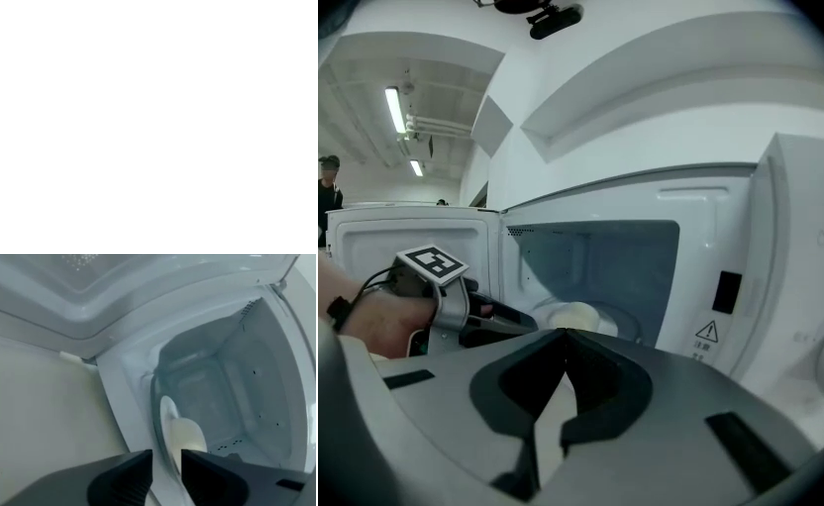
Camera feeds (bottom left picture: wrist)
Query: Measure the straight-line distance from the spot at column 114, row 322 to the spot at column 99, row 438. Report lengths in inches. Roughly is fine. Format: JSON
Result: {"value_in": 4}
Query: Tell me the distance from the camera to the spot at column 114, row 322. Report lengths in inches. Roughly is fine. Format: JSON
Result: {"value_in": 3}
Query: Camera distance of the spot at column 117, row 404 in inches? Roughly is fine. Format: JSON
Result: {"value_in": 5}
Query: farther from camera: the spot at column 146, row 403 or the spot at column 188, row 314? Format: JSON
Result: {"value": "spot at column 146, row 403"}
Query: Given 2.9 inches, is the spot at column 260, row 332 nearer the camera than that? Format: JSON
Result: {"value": false}
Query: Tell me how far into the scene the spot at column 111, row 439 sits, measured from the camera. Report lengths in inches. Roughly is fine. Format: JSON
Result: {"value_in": 5}
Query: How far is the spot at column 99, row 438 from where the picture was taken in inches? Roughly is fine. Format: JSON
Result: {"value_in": 4}
